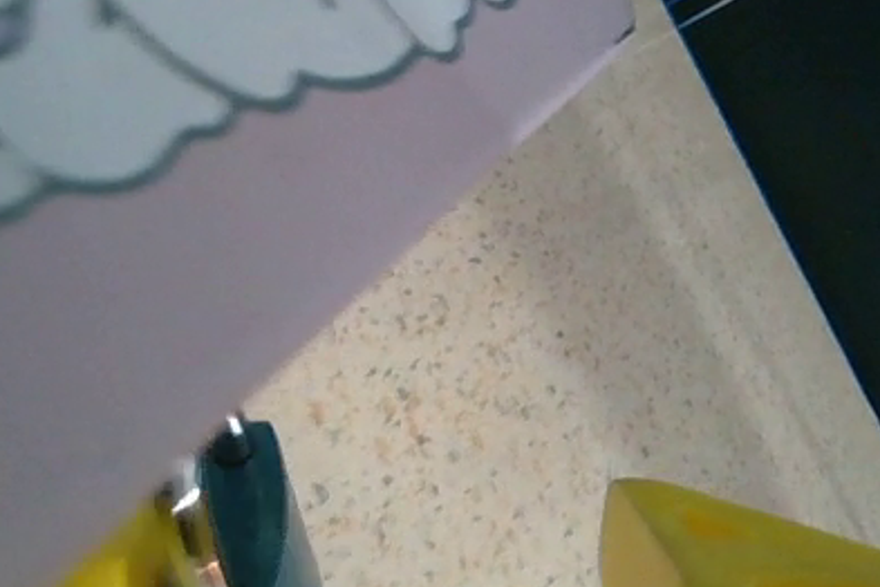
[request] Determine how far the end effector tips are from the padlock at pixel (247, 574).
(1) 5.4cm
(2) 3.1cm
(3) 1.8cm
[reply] (3) 1.8cm
